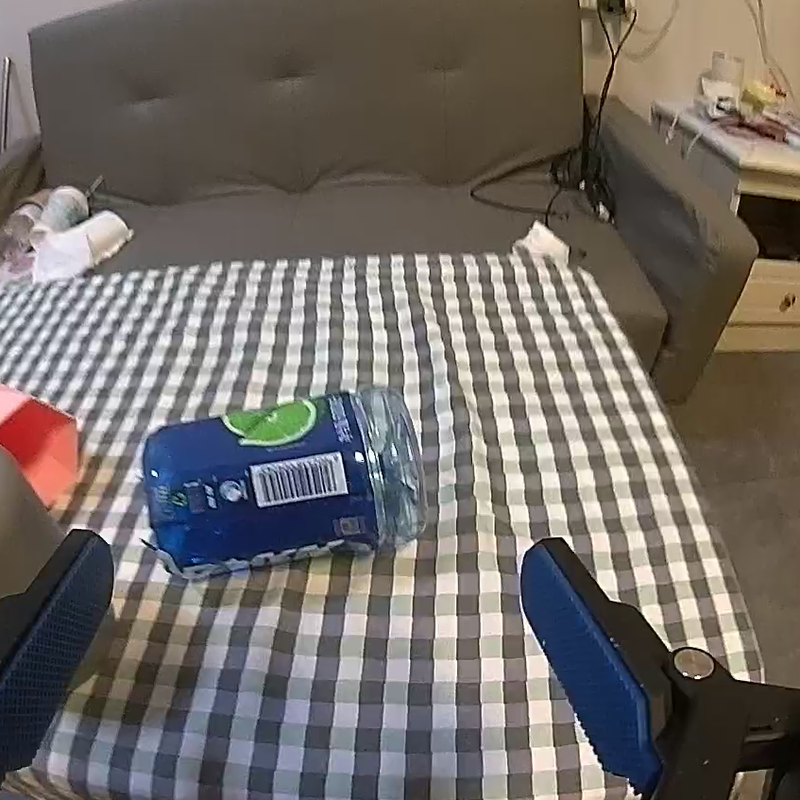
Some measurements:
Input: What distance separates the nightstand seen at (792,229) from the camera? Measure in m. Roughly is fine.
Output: 0.95 m.
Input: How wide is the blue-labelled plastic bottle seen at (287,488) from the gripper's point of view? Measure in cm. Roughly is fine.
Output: My estimate is 6 cm.
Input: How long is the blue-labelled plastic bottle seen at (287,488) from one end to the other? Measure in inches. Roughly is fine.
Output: It measures roughly 4 in.
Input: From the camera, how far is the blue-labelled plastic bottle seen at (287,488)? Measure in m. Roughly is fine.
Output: It's 0.22 m away.
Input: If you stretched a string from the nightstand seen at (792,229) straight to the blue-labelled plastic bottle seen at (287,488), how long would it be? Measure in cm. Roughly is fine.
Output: That's roughly 135 cm.
